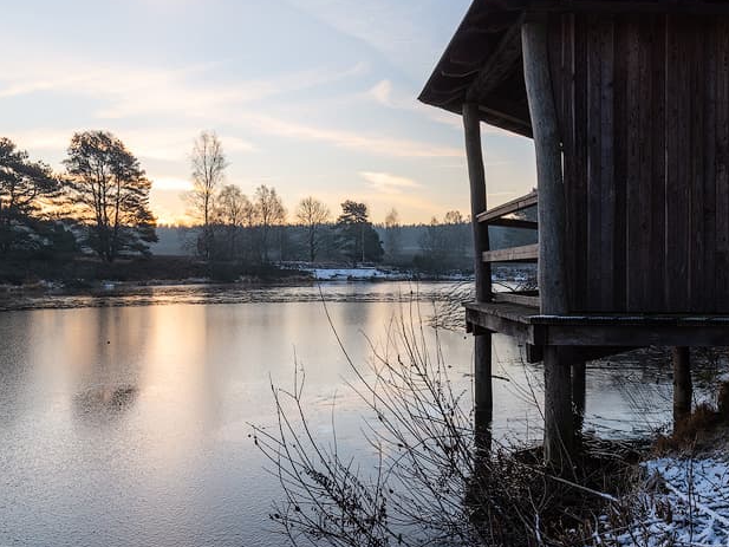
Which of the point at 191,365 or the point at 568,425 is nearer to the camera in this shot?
the point at 568,425

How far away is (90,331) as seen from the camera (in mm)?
22494

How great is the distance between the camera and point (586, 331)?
5346 millimetres

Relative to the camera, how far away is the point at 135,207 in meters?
57.0

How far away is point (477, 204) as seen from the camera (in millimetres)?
8247

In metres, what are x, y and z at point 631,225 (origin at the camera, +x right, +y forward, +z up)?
(2.25, 5.52, 0.41)

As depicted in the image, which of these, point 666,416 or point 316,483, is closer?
point 316,483

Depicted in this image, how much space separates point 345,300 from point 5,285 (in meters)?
21.4

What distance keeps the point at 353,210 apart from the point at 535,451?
71.6 m

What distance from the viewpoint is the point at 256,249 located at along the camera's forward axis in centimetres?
6988

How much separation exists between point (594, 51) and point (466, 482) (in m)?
3.59

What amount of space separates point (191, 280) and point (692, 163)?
166ft

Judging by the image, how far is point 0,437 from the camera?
996 cm

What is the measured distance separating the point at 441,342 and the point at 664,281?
1336cm

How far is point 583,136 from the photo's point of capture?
5.54m

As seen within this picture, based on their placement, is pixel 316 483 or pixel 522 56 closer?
pixel 522 56

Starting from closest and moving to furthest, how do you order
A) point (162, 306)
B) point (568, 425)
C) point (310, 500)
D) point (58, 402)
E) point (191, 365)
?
point (568, 425)
point (310, 500)
point (58, 402)
point (191, 365)
point (162, 306)

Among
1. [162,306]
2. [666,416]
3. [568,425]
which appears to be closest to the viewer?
[568,425]

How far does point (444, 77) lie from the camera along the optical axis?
24.9 ft

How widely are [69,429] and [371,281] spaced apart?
4784 cm

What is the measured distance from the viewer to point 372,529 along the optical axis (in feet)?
18.8

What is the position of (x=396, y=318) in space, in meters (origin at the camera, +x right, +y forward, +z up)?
(1.19, 23.64, -1.53)

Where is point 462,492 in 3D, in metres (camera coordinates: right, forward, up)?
(0.73, 4.94, -1.58)
